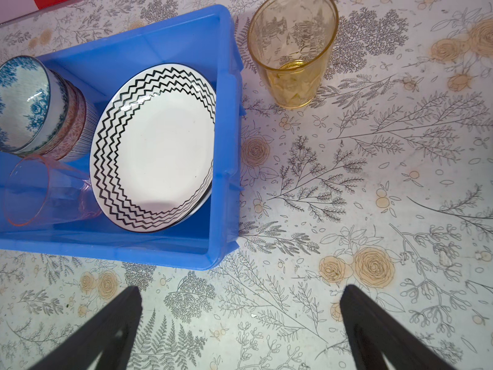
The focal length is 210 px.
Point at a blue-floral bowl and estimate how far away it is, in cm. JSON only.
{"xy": [26, 98], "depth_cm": 30.0}
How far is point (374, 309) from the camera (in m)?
0.076
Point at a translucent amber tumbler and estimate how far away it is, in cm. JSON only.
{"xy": [292, 76], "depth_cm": 19.4}
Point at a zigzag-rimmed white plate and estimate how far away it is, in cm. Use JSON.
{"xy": [153, 140], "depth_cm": 30.4}
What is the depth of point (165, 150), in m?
0.296
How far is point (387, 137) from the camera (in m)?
0.238
